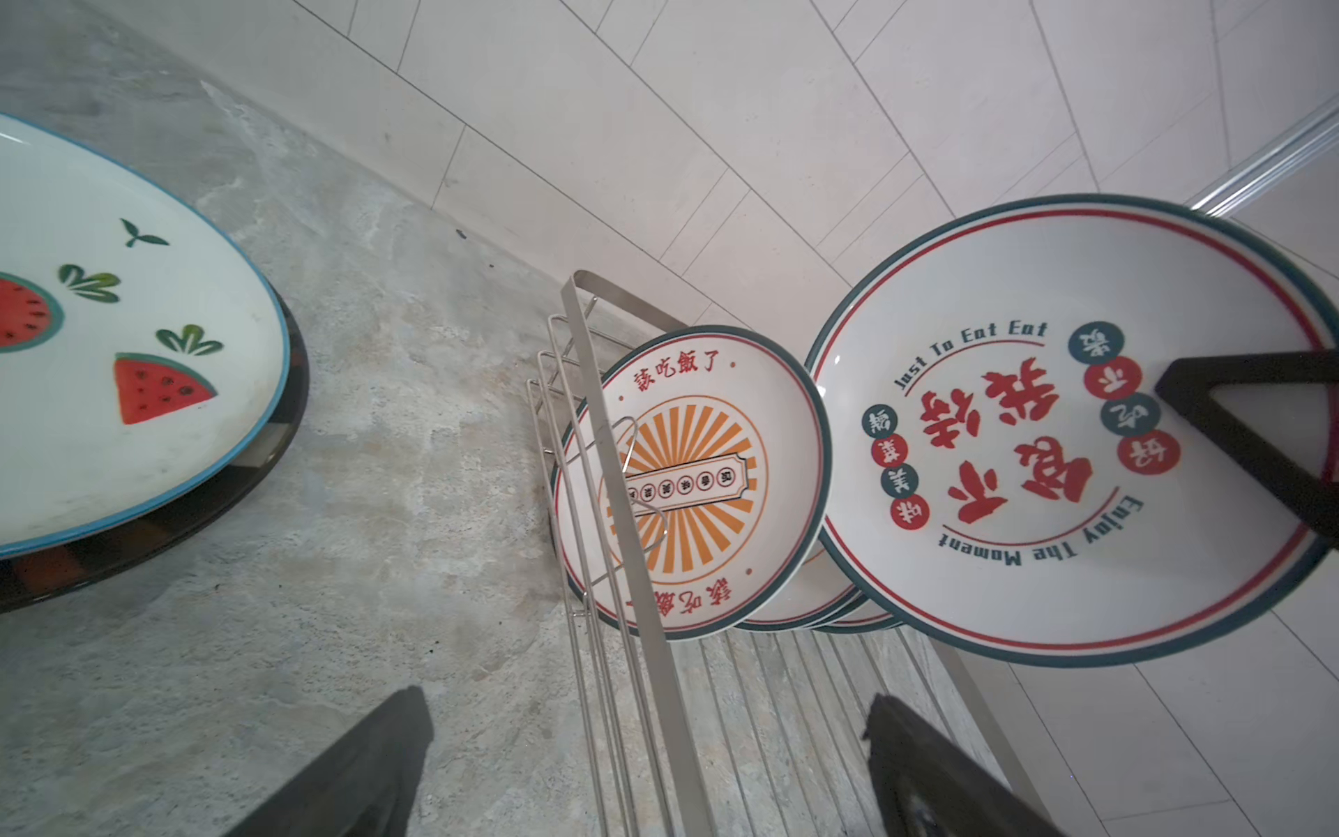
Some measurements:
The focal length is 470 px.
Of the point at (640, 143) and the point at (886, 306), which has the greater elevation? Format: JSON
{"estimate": "point at (886, 306)"}
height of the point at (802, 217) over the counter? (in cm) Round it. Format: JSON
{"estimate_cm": 21}
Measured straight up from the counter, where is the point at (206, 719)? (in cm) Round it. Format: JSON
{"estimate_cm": 0}
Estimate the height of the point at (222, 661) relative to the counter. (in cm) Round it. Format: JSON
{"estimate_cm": 0}
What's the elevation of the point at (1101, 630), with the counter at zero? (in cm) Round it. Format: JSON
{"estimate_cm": 22}
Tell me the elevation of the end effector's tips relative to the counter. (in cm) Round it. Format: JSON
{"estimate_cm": 16}
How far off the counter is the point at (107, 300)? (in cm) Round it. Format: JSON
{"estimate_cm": 2}
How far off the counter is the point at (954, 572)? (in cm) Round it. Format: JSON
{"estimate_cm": 18}
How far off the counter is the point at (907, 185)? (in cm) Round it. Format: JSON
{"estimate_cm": 31}
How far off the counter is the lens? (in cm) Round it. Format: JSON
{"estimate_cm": 24}
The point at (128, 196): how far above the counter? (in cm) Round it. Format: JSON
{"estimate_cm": 3}
